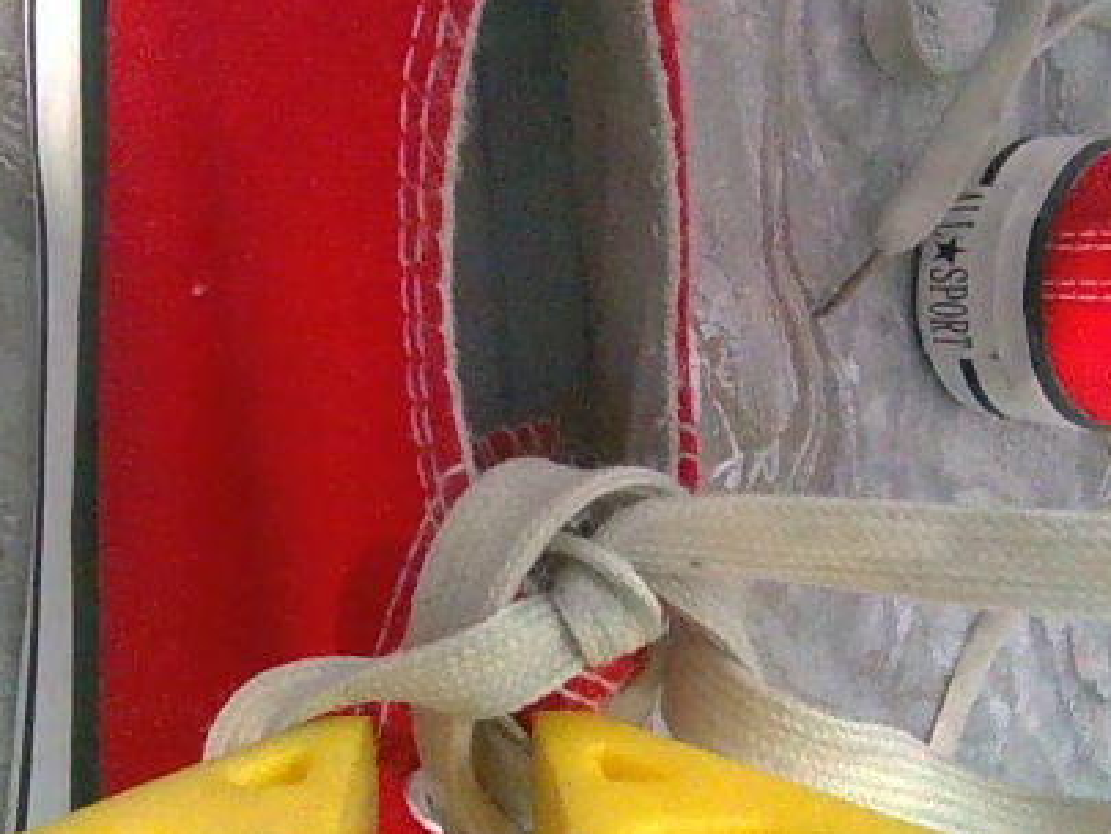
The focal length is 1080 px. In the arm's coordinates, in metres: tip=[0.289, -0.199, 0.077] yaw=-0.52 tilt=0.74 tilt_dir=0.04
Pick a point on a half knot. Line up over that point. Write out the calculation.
Half knot: at (582, 585)
Spot straight below the gripper: (445, 771)
Offset right in the image ≈ 0.004 m
Offset up in the image ≈ 0.019 m
Image right, in the arm's axes = (cos(yaw), sin(yaw)) = (cos(-0.52), sin(-0.52)) = (0.868, -0.497)
Image up, in the arm's axes = (-sin(yaw), cos(yaw)) = (0.497, 0.868)
Move = offset right × image right + offset up × image up = 0.004 × (0.868, -0.497) + 0.019 × (0.497, 0.868) = (0.013, 0.015) m
Target = tip + move = (0.289, -0.199) + (0.013, 0.015) = (0.302, -0.184) m
Distance to move = √(0.013² + 0.015²) = 0.01985 m
Lined up before moving (within 0.02 m)? 0.01985 < 0.02, so yes
